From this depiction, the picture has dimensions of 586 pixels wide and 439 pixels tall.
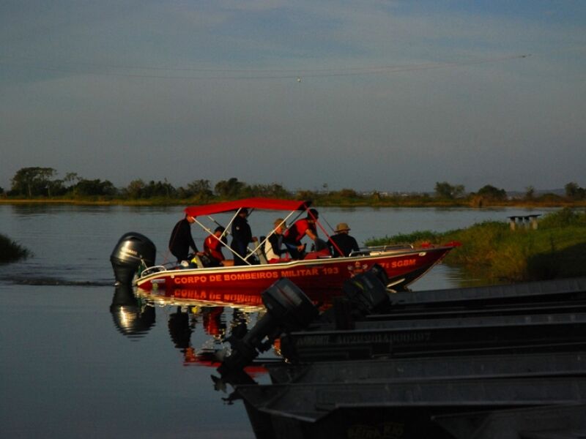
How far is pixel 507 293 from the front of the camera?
15.3 m

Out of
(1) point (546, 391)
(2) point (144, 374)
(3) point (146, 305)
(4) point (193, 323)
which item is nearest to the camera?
(1) point (546, 391)

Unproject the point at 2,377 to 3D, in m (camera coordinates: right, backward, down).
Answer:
(-3.77, -13.12, 2.05)

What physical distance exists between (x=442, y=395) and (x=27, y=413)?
16.8 ft

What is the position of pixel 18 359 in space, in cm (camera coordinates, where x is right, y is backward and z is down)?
(-393, -1447, 201)

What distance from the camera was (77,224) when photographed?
215ft

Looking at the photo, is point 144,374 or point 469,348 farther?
point 144,374

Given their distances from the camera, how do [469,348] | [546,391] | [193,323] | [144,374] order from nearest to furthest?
1. [546,391]
2. [469,348]
3. [144,374]
4. [193,323]

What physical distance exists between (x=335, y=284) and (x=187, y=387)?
1064 centimetres

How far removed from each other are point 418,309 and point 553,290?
7.86 feet

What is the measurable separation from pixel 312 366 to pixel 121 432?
7.65 feet

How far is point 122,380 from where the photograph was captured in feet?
42.5

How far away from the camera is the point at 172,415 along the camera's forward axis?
11.1 metres

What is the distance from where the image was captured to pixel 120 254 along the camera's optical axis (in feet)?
83.2

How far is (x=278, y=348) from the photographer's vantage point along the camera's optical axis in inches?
571

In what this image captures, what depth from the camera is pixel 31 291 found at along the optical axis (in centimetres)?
2489

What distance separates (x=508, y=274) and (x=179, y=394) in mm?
15090

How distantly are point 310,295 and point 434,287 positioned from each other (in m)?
3.60

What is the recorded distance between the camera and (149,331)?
1761 cm

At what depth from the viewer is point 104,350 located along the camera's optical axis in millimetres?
15398

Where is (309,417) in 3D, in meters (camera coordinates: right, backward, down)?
(0.13, -7.91, 1.55)

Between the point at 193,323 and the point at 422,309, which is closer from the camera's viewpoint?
the point at 422,309

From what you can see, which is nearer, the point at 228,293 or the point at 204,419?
the point at 204,419
